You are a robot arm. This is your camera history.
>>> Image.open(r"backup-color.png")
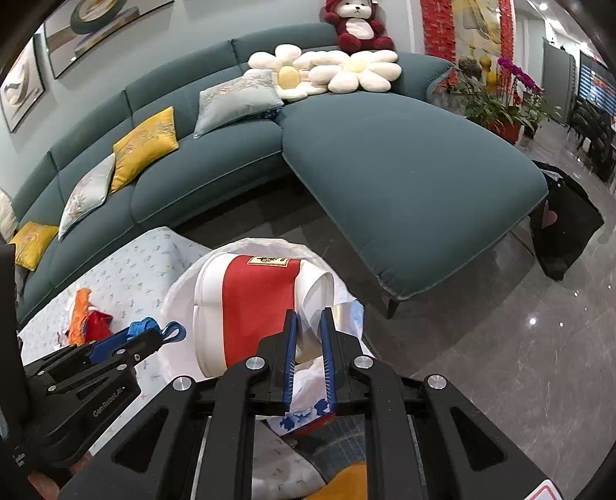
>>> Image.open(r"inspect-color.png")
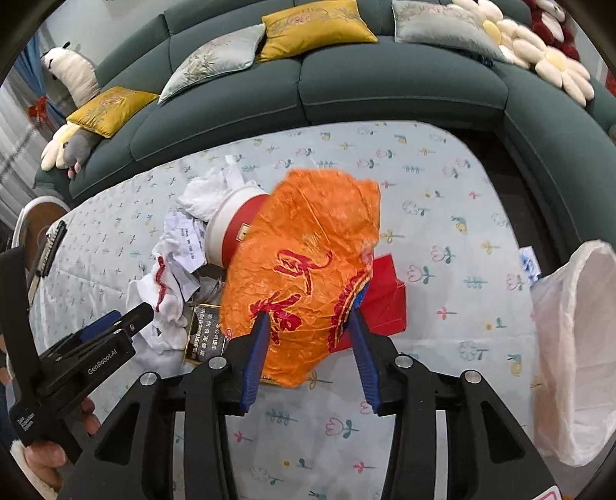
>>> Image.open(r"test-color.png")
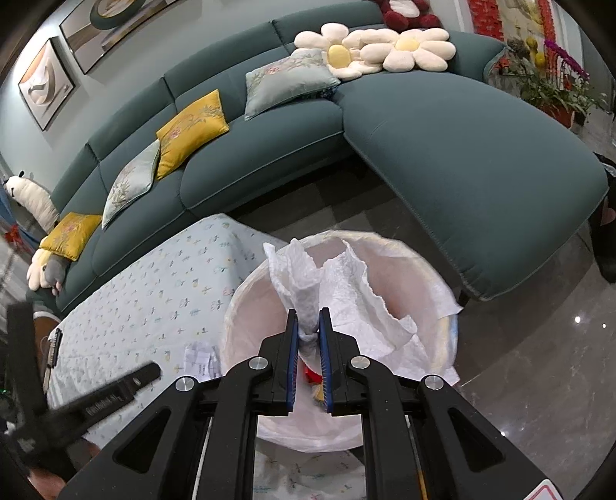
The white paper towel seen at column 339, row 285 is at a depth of 15.3 cm.
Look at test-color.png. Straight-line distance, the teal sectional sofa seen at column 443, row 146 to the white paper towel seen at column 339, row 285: 47.9 cm.
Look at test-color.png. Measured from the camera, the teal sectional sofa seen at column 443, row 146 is 43.2 cm away.
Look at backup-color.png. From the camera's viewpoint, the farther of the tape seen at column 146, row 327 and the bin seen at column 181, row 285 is the bin.
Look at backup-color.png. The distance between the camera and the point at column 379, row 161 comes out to 54.8 cm.
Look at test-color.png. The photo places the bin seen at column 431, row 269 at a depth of 23.1 cm.
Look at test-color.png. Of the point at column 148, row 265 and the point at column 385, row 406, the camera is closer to the point at column 385, row 406.
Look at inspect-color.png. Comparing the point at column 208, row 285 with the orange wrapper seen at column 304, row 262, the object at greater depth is the point at column 208, row 285.
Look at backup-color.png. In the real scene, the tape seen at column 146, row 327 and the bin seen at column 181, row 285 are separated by 17.1 cm, point to point.
